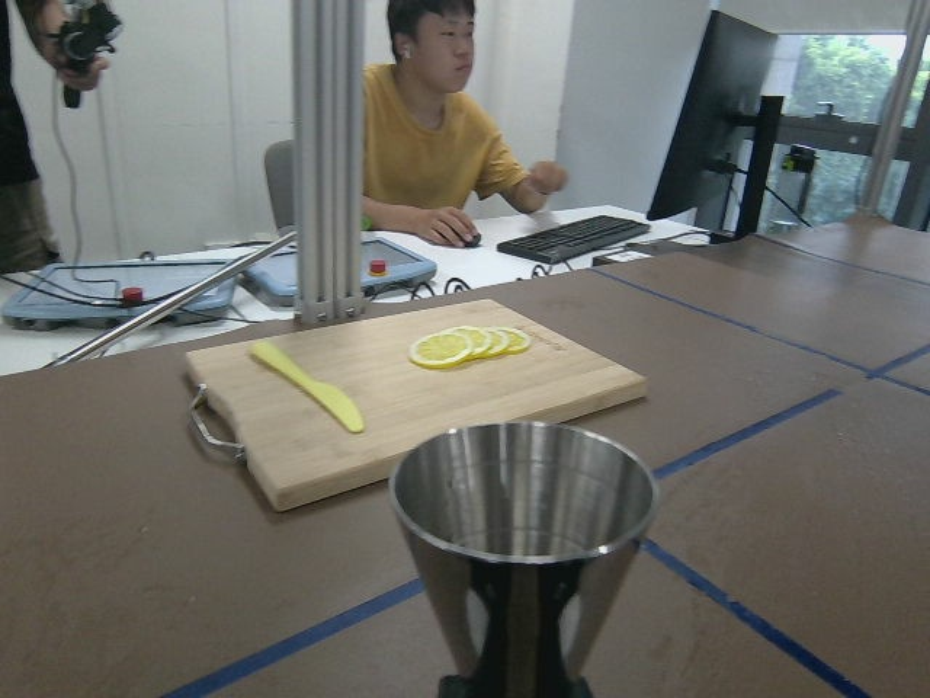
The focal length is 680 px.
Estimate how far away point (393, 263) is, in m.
1.148
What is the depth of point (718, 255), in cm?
103.2
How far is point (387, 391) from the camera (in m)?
0.544
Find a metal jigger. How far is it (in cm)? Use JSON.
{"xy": [525, 566], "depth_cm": 16.3}
